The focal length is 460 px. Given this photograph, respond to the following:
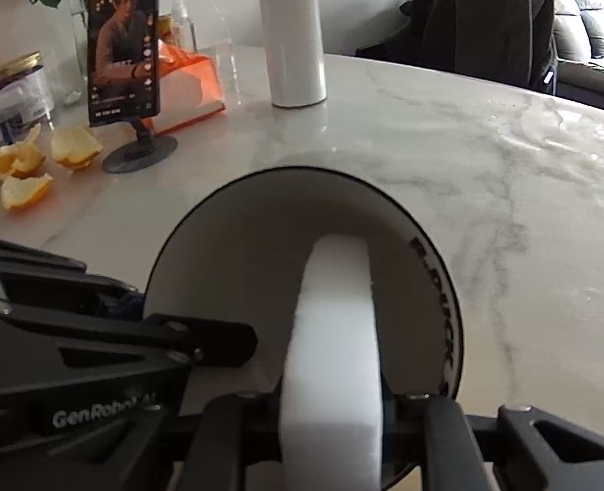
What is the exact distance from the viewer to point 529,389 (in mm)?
187

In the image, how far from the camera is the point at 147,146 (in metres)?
0.460

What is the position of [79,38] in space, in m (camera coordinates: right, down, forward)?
(-0.378, -0.346, 0.651)

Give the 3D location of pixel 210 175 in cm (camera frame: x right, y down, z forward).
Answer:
(-8.1, -6.2, 39.7)

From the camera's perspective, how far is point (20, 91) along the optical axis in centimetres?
54.2

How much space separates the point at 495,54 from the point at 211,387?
101.3 centimetres

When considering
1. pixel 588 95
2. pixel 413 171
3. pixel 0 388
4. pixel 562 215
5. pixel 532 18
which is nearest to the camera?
pixel 0 388

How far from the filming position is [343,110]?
48.9 cm

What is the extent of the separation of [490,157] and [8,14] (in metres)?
0.712

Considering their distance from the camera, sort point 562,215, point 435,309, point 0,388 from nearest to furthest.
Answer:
point 0,388 → point 435,309 → point 562,215

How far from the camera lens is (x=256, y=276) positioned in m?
0.154

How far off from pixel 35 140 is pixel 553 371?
65.2 cm

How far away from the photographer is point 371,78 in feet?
1.902

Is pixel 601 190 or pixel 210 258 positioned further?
pixel 601 190

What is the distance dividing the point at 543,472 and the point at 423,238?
79mm

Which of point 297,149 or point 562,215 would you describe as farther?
point 297,149

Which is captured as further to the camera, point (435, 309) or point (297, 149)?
point (297, 149)

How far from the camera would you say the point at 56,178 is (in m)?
0.447

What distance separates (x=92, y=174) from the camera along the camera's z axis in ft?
1.435

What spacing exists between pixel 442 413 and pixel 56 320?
0.096 m

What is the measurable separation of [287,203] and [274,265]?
2.1 cm

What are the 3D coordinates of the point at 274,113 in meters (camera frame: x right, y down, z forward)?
(-0.032, -0.148, 0.504)

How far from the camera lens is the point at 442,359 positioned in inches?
5.01
